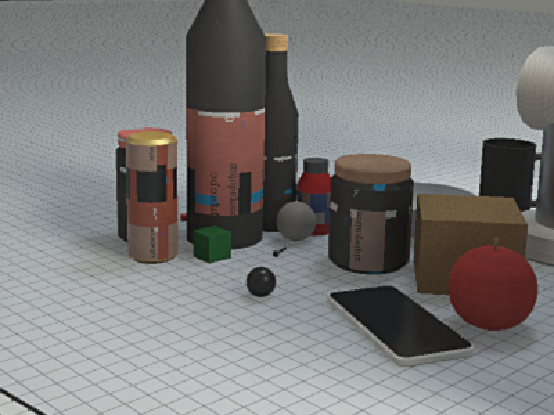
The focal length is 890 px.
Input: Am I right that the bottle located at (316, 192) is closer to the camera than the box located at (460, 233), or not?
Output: no
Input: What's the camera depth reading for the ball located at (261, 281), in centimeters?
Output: 85.1
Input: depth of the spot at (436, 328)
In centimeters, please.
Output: 78.1
